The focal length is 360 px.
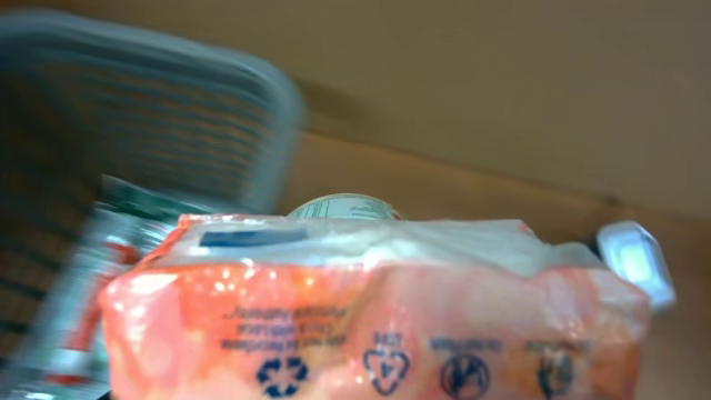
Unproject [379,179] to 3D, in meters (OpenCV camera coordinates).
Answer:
(0.040, -0.037, 0.630)

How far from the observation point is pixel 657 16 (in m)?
0.376

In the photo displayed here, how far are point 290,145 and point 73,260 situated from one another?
355mm

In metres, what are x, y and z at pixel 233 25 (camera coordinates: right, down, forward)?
(-0.166, -0.238, 0.486)

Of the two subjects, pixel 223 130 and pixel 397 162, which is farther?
pixel 397 162

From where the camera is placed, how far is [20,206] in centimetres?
36.7

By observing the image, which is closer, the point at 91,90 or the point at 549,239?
the point at 91,90

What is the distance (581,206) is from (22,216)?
0.806 metres

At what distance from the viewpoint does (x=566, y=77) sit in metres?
0.460

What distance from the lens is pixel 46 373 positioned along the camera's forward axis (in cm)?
38.6

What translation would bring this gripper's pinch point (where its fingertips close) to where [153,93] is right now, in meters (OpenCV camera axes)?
(-0.205, -0.142, 0.268)

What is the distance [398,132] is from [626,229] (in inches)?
14.78

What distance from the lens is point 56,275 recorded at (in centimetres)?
42.4

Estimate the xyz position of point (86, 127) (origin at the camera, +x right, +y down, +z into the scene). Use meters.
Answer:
(-0.306, -0.083, 0.404)

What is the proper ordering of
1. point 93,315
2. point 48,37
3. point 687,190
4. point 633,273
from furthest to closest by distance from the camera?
point 687,190, point 633,273, point 93,315, point 48,37

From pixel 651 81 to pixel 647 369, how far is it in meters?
0.404

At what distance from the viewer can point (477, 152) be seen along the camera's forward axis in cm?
61.8

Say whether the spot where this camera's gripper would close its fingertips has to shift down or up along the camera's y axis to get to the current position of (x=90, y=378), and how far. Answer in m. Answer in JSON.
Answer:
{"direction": "down", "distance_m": 0.158}

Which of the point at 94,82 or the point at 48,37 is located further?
the point at 94,82

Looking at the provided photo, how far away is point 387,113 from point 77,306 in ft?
1.595

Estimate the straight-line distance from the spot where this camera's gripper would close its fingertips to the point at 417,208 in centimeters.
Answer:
52.6

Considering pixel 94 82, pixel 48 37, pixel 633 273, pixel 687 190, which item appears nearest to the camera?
pixel 48 37

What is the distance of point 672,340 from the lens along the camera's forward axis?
21.45 inches

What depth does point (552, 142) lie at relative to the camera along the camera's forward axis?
1.847ft

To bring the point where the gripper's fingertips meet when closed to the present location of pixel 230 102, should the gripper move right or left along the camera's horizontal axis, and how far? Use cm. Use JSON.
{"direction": "left", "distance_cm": 12.4}

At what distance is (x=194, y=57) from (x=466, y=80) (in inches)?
13.54

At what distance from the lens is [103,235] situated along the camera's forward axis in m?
0.464
